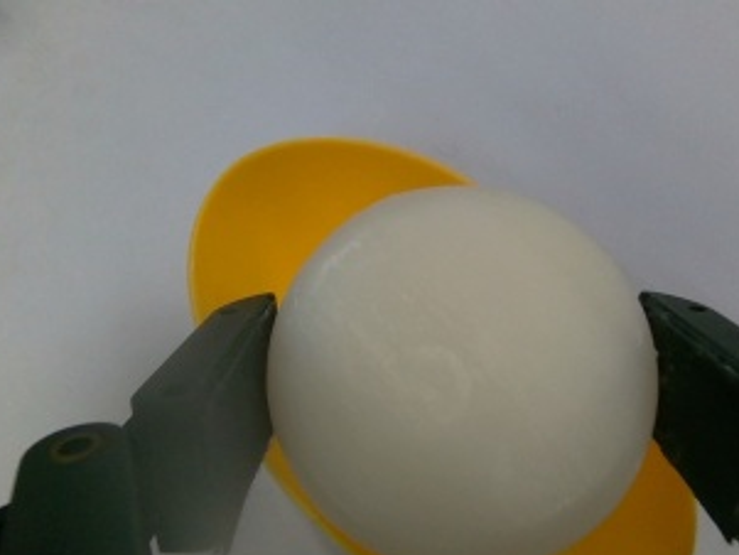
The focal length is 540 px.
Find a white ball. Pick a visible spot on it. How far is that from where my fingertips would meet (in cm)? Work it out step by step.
Where the fingertips would meet: at (451, 325), depth ≈ 11.2 cm
White ball: at (462, 357), depth ≈ 7.6 cm
Forward = object depth − fingertip depth = 7.6 − 11.2 = -3.6 cm
Right of the fingertips ≈ -0.1 cm
Down from the fingertips ≈ 0.2 cm
Straight-line distance = √(forward² + right² + down²) = √((-3.6)² + (-0.1)² + 0.2²) = 3.6 cm
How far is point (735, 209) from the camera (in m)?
0.176
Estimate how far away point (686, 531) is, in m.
0.080
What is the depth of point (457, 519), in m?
0.074
